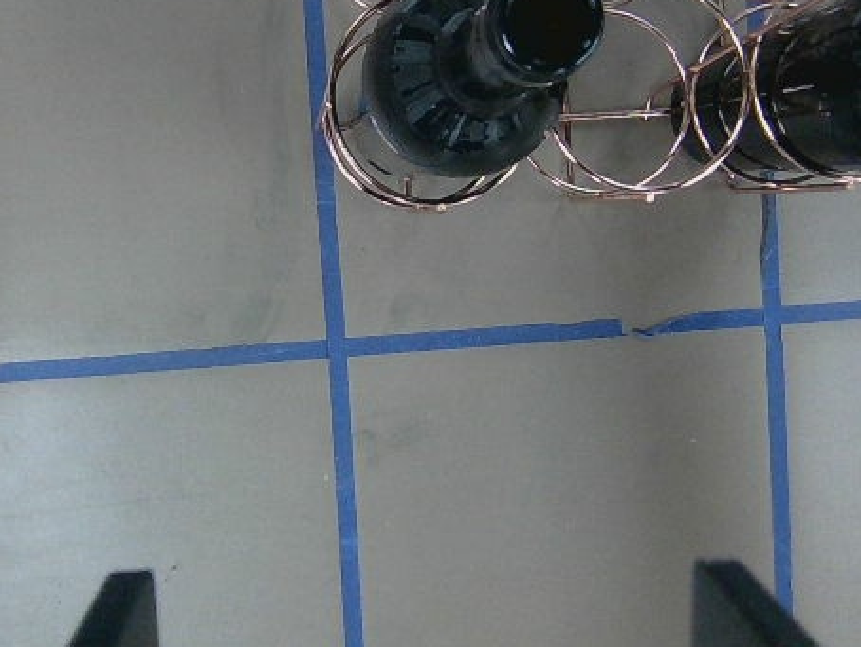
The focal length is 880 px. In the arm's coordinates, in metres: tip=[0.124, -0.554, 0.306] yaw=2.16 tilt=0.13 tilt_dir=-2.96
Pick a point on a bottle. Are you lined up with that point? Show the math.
Bottle: pixel (856, 78)
Going straight down, the gripper lands at: (349, 385)
Offset right in the picture ≈ 0.172 m
Offset up in the picture ≈ 0.123 m
Picture right, in the arm's axes = (cos(yaw), sin(yaw)) = (cos(2.16), sin(2.16)) = (-0.556, 0.831)
Picture up, in the arm's axes = (-sin(yaw), cos(yaw)) = (-0.831, -0.556)
Move = offset right · picture right + offset up · picture up = 0.172 · (-0.556, 0.831) + 0.123 · (-0.831, -0.556) = (-0.198, 0.075) m
Target = tip + move = (0.124, -0.554) + (-0.198, 0.075) = (-0.074, -0.479) m
Distance to move = √((-0.198)² + 0.075²) = 0.212 m
Lined up (within 0.02 m)? 0.212 ≥ 0.02, so no
